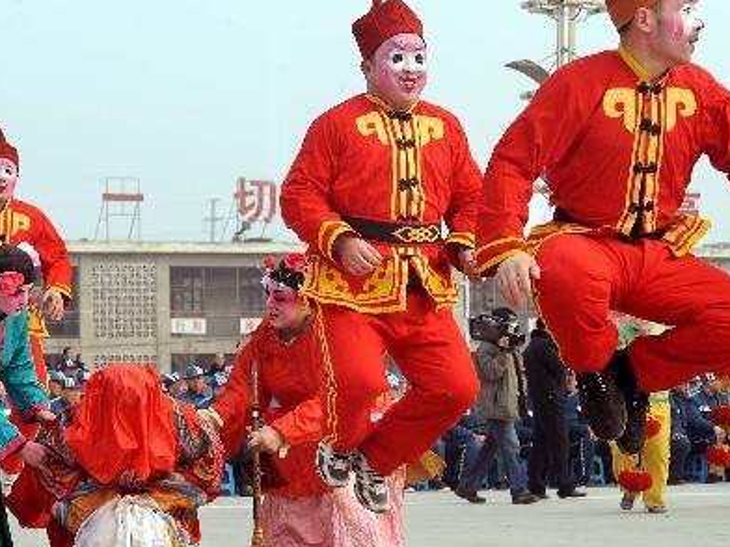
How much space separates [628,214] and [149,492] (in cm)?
350

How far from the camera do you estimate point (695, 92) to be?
25.2ft

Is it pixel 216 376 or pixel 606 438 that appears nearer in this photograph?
pixel 606 438

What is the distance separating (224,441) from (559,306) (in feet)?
12.5

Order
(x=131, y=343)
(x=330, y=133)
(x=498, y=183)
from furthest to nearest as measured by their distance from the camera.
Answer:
(x=131, y=343), (x=330, y=133), (x=498, y=183)

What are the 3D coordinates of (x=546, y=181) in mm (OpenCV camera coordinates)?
(636, -323, 7765)

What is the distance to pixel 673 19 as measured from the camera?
7.36 m

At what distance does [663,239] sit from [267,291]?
333cm

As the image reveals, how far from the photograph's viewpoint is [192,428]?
10.3 meters

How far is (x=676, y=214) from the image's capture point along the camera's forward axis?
25.4 feet

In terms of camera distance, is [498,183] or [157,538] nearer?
[498,183]

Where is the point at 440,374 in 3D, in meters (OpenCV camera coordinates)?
(0.30, 0.40, 8.70)

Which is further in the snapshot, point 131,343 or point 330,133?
point 131,343

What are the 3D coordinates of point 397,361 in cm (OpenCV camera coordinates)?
(13, 35, 888)

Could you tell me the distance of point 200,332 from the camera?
168ft

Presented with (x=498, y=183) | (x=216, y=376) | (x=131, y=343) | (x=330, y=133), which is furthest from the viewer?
(x=131, y=343)

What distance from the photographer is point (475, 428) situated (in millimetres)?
22520

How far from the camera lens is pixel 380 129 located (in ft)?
29.9

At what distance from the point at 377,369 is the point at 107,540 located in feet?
6.36

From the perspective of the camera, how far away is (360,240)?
8.56 meters

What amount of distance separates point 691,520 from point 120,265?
3437 cm

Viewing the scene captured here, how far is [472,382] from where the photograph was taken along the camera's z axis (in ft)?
28.8

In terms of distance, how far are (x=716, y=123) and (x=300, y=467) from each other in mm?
3536
